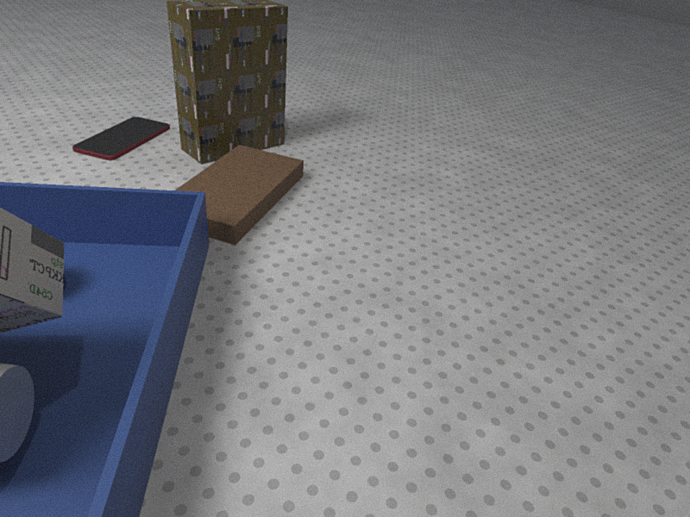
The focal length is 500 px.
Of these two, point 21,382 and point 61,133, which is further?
point 61,133

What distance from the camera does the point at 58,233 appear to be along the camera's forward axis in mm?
576

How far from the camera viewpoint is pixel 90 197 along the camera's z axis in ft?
1.810

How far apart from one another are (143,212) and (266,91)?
1.095 ft

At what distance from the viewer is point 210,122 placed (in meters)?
0.759

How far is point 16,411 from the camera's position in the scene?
35.2 cm

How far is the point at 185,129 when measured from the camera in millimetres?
787

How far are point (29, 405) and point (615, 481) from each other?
460 millimetres

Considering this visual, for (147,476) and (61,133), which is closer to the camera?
(147,476)

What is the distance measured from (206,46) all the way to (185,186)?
204 mm

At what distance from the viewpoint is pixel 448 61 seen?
4.927 ft

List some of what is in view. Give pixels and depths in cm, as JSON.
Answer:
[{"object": "box", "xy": [228, 74], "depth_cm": 74.1}, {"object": "phone", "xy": [121, 138], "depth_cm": 81.7}]

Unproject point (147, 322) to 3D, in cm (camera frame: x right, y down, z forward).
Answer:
(-19.5, 6.3, 49.0)

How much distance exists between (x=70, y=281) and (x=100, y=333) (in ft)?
0.307

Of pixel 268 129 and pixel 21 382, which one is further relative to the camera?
pixel 268 129

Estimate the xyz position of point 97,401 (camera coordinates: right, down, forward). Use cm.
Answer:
(-20.5, 11.8, 41.2)

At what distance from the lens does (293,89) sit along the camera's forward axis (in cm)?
114.0

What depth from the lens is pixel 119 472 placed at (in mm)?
297
